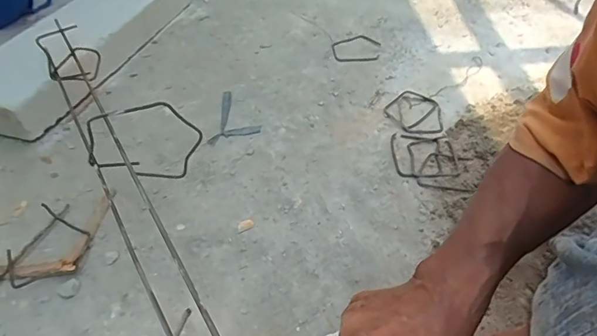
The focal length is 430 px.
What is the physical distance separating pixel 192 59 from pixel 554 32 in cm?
88.3

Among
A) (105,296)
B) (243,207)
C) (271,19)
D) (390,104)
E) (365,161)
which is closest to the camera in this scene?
(105,296)

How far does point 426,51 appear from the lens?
1.017m

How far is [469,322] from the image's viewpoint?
29.0 centimetres

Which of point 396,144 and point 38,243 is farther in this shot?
point 396,144

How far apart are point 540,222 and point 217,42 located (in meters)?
0.901

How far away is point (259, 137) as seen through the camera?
31.67 inches

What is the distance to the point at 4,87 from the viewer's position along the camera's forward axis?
2.758 feet

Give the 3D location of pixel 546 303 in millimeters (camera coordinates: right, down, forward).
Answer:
(121, 67, 213)

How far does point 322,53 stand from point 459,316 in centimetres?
80.3

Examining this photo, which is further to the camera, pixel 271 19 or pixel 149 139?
pixel 271 19

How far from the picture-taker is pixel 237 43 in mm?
1061

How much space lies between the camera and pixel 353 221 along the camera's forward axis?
0.661 m

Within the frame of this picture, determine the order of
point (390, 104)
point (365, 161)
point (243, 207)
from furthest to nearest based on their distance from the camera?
point (390, 104), point (365, 161), point (243, 207)

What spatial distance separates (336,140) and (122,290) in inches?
16.99

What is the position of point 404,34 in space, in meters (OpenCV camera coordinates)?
(0.260, -0.326, 1.061)

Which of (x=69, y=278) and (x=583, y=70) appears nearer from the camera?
(x=583, y=70)

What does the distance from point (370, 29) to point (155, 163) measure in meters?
0.644

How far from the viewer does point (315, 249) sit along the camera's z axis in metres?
0.623

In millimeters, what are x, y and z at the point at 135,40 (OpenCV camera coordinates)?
(-378, -296, 1007)

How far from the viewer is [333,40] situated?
41.36 inches

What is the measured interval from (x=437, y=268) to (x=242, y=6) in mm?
1047

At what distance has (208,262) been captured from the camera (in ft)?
2.017
